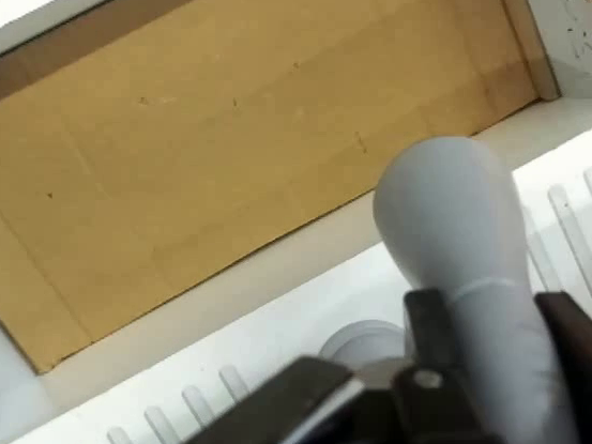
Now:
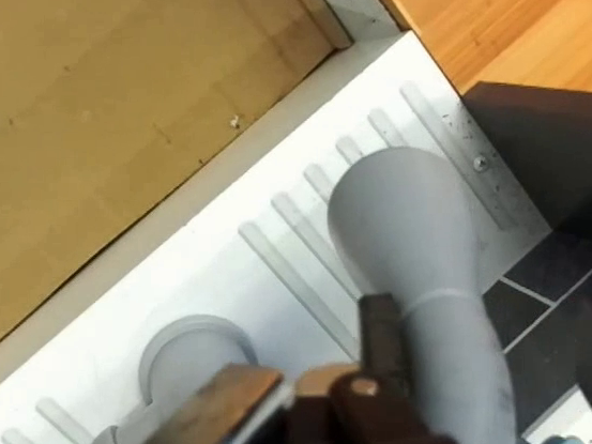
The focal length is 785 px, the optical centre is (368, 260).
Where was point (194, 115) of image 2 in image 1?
[394, 131]
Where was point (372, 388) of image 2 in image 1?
on the gripper
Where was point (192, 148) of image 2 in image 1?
[384, 161]
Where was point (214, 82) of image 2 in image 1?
[421, 105]
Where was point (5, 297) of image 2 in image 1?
[185, 261]
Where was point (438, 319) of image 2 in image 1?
moved
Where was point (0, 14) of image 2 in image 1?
[252, 4]
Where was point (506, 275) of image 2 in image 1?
out of view
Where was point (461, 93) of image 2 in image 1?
out of view
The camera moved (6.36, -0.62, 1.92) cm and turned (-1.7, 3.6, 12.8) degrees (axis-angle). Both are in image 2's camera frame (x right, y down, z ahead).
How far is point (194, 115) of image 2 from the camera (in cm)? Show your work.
In image 1: (394, 131)
Lens distortion: small
With the camera's turn undone = (394, 131) rotated by (1.7, -3.6, -12.8) degrees = (313, 110)
Parallax in x = 313 - 194 = 119 px
Pixels from centre = 313 - 368 = -55 px
Depth = (focal length × move right - pixels from centre × move ahead) / parallax = (785 × 6.36 - (-55) × 1.92) / 119 = (4992.6 - (-105.6)) / 119 = 5098.2 / 119 = 42.8 cm
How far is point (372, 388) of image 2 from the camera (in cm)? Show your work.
In image 1: it moves with the camera, so can't triangulate
Depth by eye ≈ 12.0 cm
